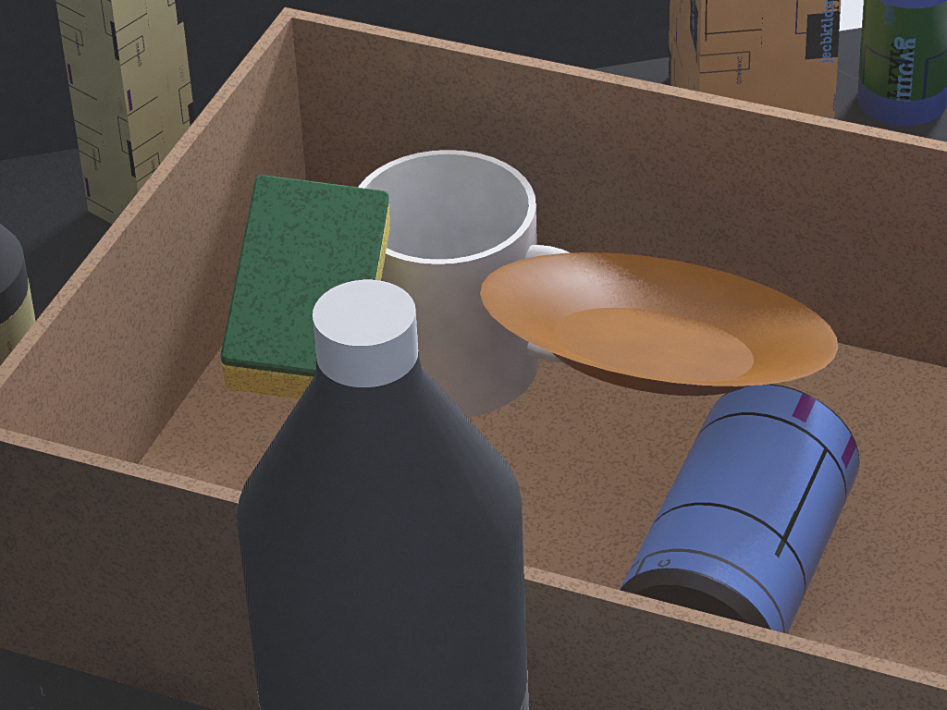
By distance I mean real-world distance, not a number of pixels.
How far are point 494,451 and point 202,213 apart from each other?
0.39 m

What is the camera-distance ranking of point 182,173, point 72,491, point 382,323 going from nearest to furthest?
point 382,323, point 72,491, point 182,173

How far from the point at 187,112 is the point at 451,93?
0.459 feet

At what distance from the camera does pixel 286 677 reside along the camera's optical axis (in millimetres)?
892

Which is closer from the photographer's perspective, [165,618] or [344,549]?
[344,549]

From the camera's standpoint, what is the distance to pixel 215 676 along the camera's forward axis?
3.697 feet

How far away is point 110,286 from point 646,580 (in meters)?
0.26

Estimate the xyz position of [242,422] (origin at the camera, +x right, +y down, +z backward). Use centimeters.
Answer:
(-10.1, 3.0, -126.4)

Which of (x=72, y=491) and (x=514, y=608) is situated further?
(x=72, y=491)

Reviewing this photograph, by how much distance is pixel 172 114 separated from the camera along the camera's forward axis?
134.3cm

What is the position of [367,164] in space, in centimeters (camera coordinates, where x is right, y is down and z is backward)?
(-4.9, -8.8, -133.3)

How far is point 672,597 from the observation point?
1.10 metres

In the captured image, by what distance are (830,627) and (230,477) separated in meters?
0.27

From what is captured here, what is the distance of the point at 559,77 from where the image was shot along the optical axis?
4.123 feet

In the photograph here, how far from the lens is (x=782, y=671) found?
100.0cm

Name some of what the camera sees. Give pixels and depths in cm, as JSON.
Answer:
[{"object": "plate", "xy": [658, 323], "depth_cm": 119.5}, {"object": "sponge", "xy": [293, 273], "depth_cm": 117.3}]

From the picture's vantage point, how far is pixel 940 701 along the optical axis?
38.54 inches

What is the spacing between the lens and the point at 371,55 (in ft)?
4.23
